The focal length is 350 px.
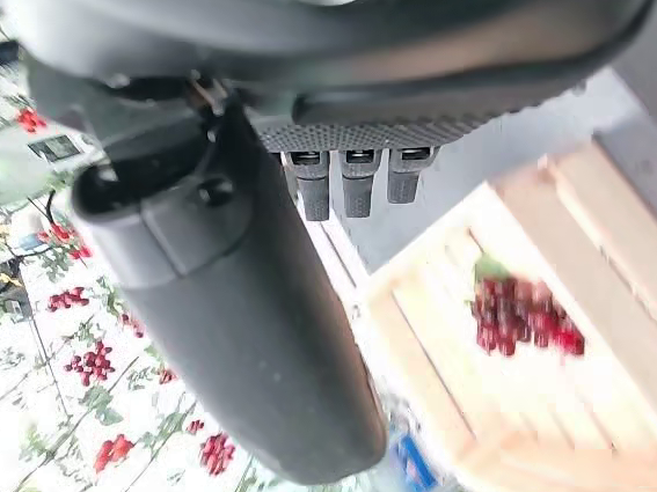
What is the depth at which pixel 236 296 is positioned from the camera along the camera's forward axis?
2.47 inches

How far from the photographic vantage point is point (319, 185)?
160mm

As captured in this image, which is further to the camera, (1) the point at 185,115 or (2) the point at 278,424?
(2) the point at 278,424

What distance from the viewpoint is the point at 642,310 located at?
29.4 centimetres

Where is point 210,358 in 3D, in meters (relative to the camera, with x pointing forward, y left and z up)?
(0.068, 0.024, -0.022)

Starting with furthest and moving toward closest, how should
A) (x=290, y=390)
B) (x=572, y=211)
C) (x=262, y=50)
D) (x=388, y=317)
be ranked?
(x=388, y=317)
(x=572, y=211)
(x=290, y=390)
(x=262, y=50)

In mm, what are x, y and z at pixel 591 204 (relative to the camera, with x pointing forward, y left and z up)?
(320, -233, 37)

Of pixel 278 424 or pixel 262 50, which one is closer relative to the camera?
pixel 262 50

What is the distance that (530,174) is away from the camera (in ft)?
1.077

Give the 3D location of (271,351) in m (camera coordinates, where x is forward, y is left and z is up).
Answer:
(0.070, 0.012, -0.021)

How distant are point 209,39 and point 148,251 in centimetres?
3.3

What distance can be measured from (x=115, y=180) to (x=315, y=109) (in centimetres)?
3.6

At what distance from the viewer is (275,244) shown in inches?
2.63

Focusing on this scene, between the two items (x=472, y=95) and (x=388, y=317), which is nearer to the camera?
(x=472, y=95)

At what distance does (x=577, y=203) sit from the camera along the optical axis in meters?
0.319

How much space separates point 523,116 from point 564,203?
0.393 feet

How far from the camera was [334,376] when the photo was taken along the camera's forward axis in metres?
0.081

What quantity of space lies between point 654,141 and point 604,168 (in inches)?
1.59

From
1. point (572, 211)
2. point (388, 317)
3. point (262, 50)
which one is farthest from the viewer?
point (388, 317)

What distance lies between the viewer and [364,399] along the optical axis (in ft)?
0.299

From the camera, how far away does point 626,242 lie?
0.312 meters
